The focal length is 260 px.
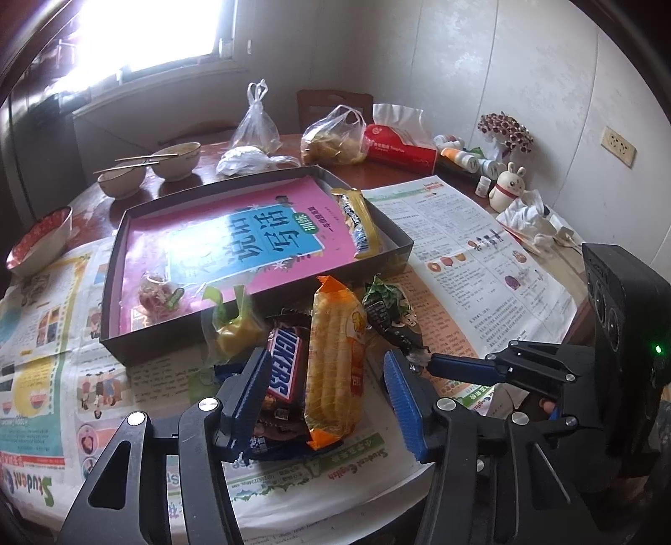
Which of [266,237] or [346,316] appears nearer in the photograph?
[346,316]

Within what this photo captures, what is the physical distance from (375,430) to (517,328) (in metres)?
0.205

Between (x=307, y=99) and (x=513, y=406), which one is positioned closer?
(x=513, y=406)

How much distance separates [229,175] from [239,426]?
1.564ft

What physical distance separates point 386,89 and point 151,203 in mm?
1240

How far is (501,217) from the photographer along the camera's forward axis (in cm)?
41.6

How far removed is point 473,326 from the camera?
23.4 cm

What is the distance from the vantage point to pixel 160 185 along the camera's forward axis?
1.342 ft

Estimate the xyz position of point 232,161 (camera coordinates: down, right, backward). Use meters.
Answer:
(-0.222, -0.172, -0.396)

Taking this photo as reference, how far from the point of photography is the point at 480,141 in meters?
0.727

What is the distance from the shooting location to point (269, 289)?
0.627 feet

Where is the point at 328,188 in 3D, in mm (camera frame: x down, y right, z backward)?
(-148, -3, -367)

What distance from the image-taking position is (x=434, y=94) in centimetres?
79.4

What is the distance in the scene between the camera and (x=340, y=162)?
0.501 metres

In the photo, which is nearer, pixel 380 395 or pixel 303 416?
pixel 303 416

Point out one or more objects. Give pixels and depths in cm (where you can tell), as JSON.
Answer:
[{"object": "red tissue pack", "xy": [399, 147], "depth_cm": 50.4}, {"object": "yellow wafer bar", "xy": [357, 222], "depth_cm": 26.8}, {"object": "dark shallow box", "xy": [403, 247], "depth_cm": 24.7}, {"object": "yellow rice-cracker pack", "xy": [336, 356], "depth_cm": 14.2}, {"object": "clear candy packet", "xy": [159, 294]}, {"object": "red-patterned bowl", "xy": [40, 239]}]

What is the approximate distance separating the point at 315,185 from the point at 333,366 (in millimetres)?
304

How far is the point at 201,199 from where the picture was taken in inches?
12.66
